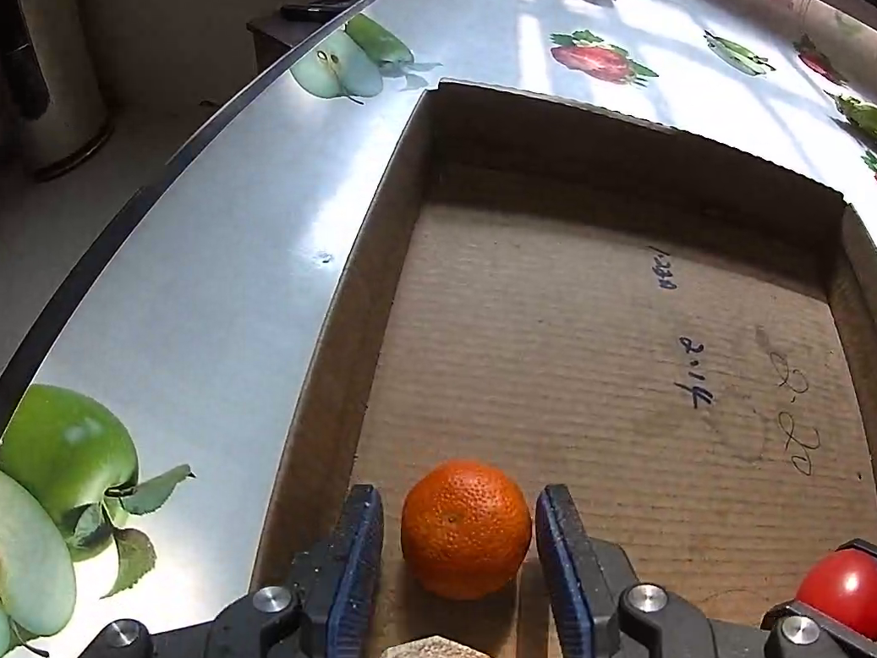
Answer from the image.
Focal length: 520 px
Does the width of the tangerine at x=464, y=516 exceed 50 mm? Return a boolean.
false
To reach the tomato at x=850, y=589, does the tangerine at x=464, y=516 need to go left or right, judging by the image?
right
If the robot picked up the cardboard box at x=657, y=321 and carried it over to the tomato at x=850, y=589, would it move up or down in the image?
down
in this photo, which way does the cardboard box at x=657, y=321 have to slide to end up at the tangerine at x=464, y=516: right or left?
left
